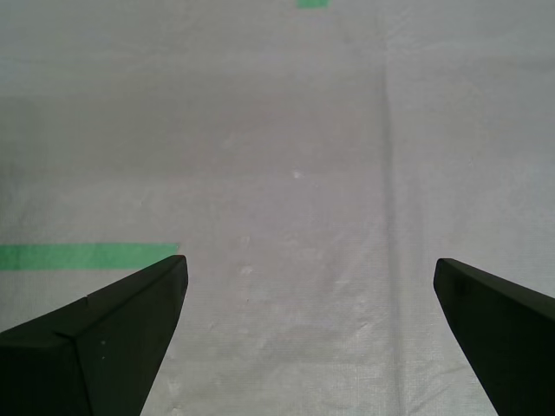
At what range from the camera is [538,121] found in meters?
0.271

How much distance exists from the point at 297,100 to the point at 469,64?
0.147 m

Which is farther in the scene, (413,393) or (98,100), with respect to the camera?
(98,100)

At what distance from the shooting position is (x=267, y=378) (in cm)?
24.1

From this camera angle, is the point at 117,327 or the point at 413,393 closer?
the point at 117,327

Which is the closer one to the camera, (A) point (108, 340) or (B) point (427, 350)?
(A) point (108, 340)

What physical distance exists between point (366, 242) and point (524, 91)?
18.4 centimetres

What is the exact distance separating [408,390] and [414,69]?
249mm

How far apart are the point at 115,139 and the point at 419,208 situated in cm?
24.2

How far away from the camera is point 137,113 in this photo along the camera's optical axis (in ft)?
0.858

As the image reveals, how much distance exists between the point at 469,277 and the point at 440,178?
19.5 cm

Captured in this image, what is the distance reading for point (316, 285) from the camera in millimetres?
250

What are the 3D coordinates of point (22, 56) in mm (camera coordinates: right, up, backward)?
(-209, 123, -265)

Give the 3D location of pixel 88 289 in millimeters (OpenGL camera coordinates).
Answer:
(-145, -59, -246)

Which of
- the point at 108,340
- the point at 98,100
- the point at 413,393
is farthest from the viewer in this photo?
the point at 98,100

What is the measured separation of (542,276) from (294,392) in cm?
21.0

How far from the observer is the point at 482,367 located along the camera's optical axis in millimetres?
84

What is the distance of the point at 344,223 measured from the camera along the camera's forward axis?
25.6 centimetres

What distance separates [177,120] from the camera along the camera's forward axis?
10.31 inches

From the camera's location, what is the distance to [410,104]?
0.883 feet

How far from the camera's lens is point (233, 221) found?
0.833 feet

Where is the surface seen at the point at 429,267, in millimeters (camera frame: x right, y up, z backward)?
(112, -44, -255)

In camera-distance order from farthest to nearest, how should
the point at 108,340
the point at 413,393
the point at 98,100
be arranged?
the point at 98,100
the point at 413,393
the point at 108,340
